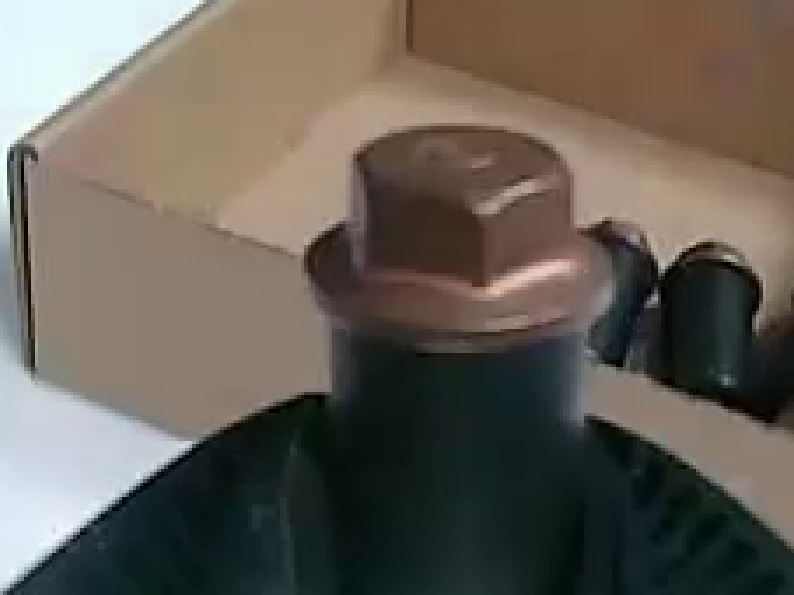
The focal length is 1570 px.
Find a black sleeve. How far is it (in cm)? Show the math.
Position in the image: (456, 586)
Opposite edges: (339, 582), (583, 567)
Apparent size = √((583 − 339)² + (582 − 567)²) = 244 px
True size ≈ 2.0 cm
Distance from the camera = focal length × true size / apparent size = 1570 × 2.0 / 244 = 12.9 cm
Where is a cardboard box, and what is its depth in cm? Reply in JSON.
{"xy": [197, 295], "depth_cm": 26.6}
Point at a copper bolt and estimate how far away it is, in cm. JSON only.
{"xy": [463, 229], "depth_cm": 11.2}
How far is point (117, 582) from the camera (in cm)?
10.7
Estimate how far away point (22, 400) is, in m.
0.287
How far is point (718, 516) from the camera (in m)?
0.119
